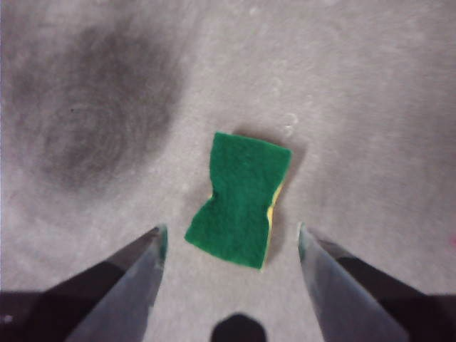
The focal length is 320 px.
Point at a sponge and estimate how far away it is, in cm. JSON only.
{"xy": [241, 200], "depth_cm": 26.5}
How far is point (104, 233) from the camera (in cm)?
31.2
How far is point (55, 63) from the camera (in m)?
0.362
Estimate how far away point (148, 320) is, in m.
0.053
